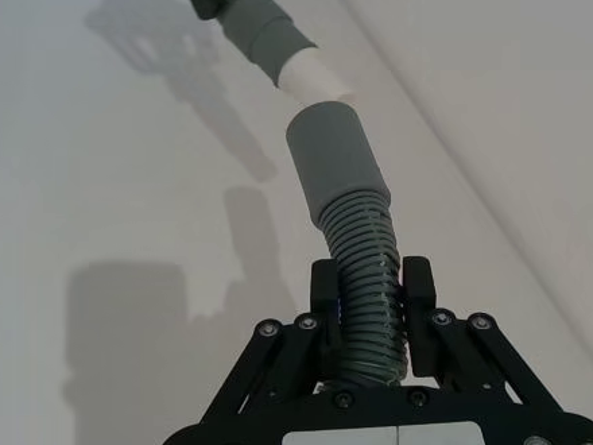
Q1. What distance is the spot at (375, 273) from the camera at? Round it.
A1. about 6 inches

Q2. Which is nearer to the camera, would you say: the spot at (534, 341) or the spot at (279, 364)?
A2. the spot at (279, 364)

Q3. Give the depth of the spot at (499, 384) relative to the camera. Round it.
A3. about 5 inches

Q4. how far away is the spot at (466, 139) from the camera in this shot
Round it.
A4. about 20 inches

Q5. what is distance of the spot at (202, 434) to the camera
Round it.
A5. about 4 inches

